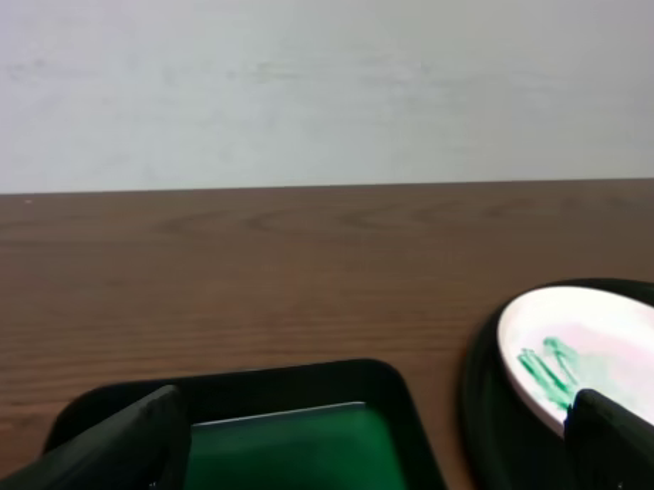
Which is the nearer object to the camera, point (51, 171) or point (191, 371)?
point (191, 371)

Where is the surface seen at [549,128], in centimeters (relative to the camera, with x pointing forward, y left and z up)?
(67.6, -34.2, 17.9)

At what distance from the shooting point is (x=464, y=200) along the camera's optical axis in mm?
632

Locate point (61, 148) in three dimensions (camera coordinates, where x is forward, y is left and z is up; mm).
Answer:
(575, 308, 113)

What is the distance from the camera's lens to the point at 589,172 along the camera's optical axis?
730mm

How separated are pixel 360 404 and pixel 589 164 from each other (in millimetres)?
629

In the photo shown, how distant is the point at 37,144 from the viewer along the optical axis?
1.864 ft

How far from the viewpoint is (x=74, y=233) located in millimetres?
508

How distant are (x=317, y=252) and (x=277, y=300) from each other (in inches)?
3.67

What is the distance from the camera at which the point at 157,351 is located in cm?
35.7

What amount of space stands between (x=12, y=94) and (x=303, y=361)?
0.450 meters

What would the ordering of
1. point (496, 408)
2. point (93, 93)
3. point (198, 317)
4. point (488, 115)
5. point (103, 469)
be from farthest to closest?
point (488, 115)
point (93, 93)
point (198, 317)
point (496, 408)
point (103, 469)

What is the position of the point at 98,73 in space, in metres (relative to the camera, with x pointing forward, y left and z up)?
(0.541, 0.251, 0.191)

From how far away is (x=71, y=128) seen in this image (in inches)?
22.25

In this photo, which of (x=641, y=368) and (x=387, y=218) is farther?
(x=387, y=218)

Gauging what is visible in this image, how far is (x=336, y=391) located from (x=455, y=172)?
0.473 meters

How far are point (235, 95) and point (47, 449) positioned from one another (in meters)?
0.431

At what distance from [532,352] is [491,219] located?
0.270 metres

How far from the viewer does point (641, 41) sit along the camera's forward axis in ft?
2.073

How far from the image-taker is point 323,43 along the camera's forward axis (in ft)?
1.851

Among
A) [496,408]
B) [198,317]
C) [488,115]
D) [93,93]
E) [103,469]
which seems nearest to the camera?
[103,469]

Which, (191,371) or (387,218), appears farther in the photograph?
(387,218)

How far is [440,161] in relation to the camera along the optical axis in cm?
67.1
